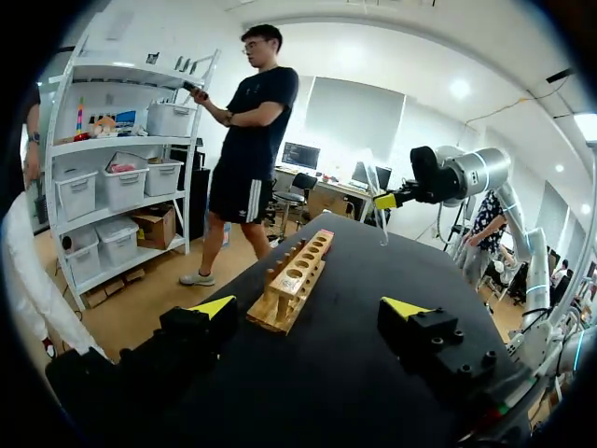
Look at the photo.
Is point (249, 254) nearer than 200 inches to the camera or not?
yes
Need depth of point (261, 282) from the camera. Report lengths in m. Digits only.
0.364
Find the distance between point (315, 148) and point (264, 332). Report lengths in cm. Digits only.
282.1
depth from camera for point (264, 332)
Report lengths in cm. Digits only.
25.2
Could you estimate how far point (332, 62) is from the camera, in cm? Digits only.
190.7
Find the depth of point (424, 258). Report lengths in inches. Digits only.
27.7
